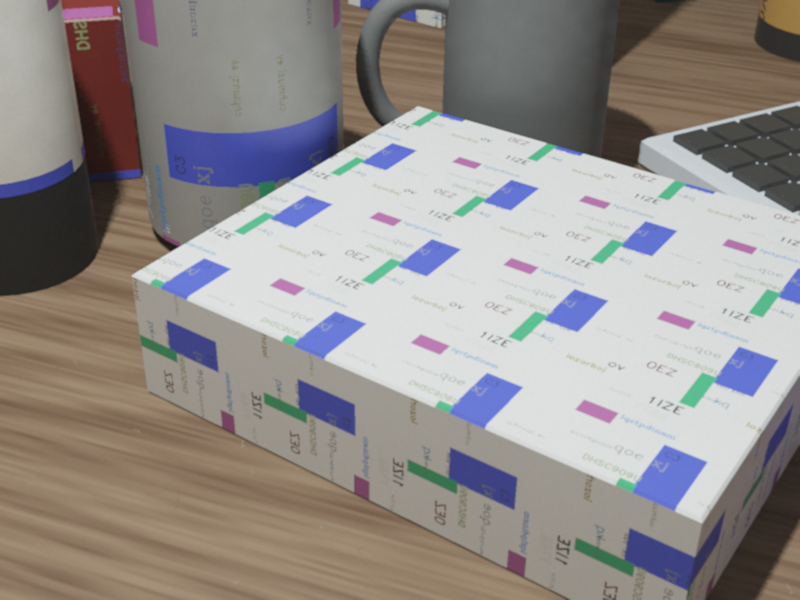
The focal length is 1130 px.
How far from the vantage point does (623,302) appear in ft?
1.090

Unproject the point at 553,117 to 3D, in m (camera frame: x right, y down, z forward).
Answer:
(0.061, -0.072, 0.447)

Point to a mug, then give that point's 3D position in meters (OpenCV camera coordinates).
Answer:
(511,65), at (0.043, -0.090, 0.436)

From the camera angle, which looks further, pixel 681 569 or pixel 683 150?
pixel 683 150

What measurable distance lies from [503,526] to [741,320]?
0.306 feet

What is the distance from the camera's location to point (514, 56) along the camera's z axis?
0.434 meters

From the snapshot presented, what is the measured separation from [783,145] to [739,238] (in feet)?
0.483

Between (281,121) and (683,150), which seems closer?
(281,121)

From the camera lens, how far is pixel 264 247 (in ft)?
1.169

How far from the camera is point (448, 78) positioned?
463mm

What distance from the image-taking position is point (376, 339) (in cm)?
31.5

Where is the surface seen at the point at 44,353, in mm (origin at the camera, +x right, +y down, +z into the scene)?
(-121, 18, 385)

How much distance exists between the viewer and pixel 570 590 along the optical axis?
0.293 metres

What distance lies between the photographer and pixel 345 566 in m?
0.305

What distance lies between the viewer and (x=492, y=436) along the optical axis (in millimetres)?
284

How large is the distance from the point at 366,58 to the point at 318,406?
7.49 inches

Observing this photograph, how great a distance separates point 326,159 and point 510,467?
0.588ft

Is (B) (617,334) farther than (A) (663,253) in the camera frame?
No
